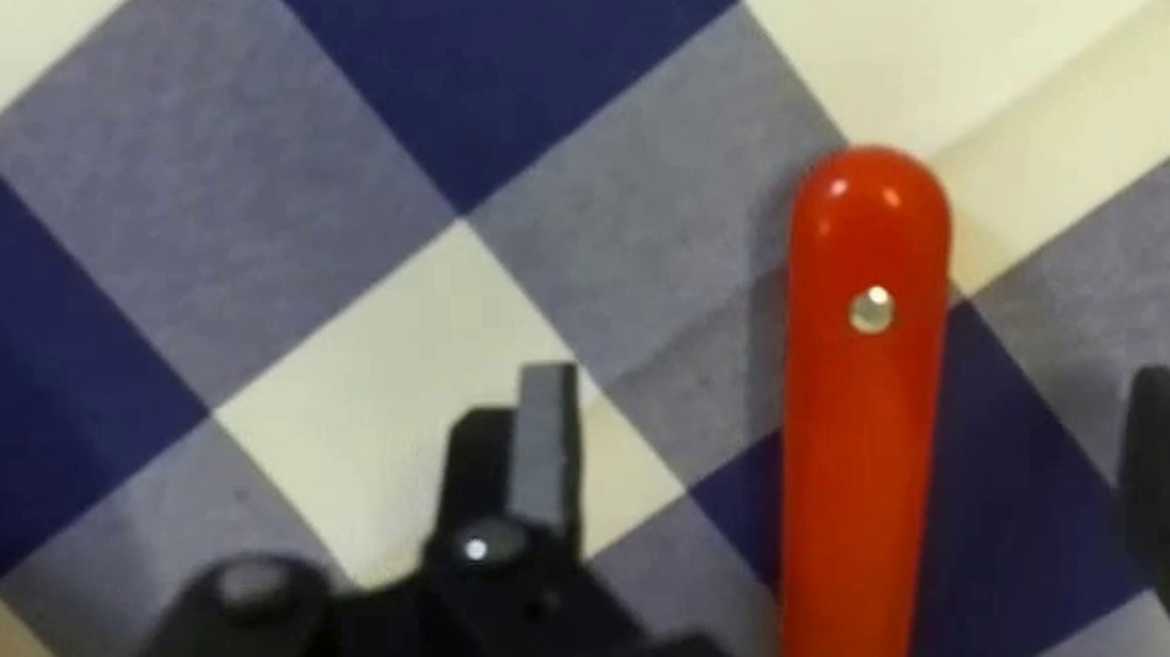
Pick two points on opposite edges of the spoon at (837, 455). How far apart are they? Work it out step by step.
True size ≈ 1.8 cm
Edge pixels: (783, 454), (933, 459)
Apparent size = √((933 − 783)² + (459 − 454)²) = 150 px
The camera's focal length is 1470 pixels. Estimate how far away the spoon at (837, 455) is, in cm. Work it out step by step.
Depth = focal length × true size ÷ apparent size = 1470 × 1.8 ÷ 150 = 17.6 cm
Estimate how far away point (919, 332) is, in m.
0.166
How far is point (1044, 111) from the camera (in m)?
0.169
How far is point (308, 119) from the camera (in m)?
0.176
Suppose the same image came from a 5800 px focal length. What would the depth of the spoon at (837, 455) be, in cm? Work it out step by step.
Depth = focal length × true size ÷ apparent size = 5800 × 1.8 ÷ 150 = 69.6 cm
